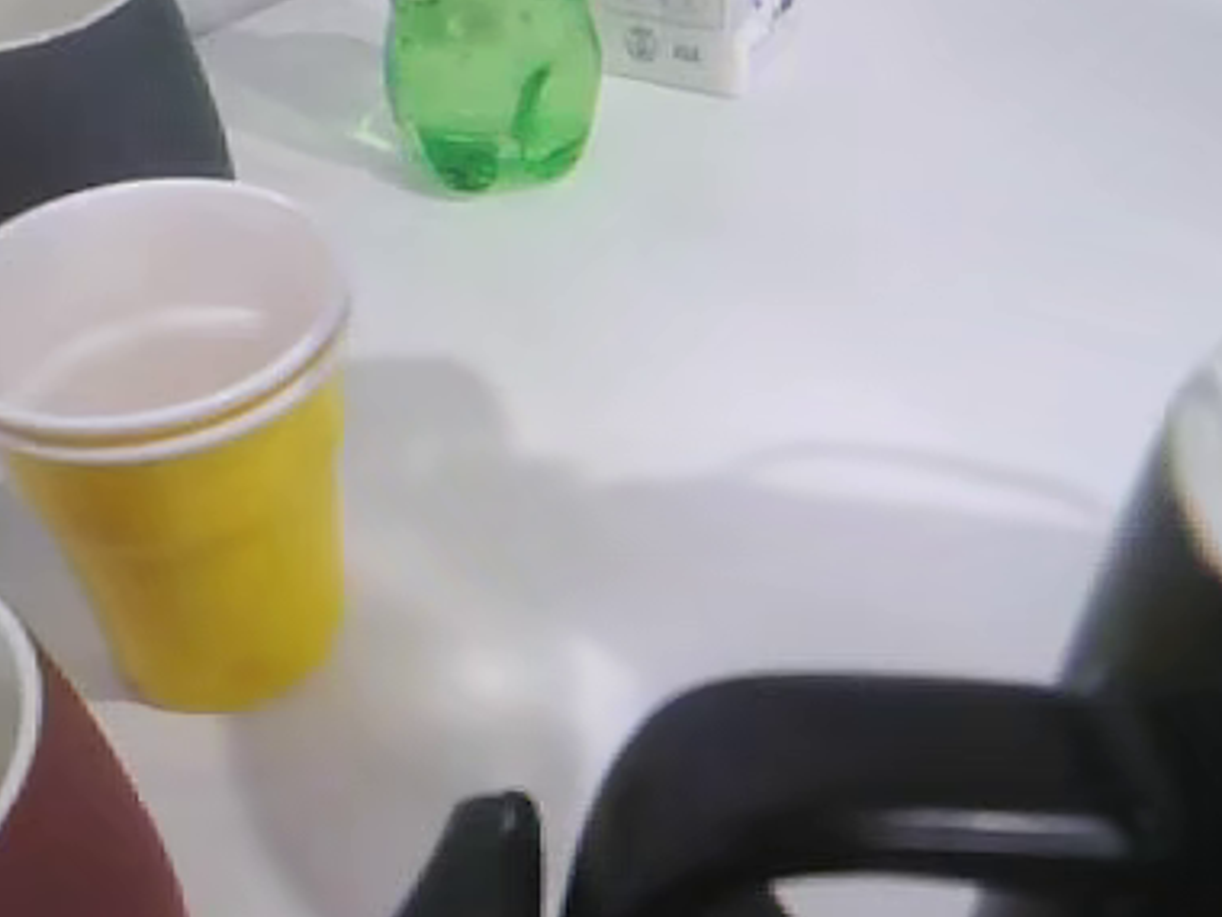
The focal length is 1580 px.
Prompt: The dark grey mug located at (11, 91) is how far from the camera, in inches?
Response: 14.2 in

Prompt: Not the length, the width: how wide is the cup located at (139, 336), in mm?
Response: 62 mm

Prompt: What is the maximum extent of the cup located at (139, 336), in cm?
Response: 9.9 cm

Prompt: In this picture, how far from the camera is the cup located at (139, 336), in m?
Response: 0.307 m

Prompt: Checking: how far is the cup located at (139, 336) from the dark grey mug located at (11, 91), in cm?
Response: 9.2 cm

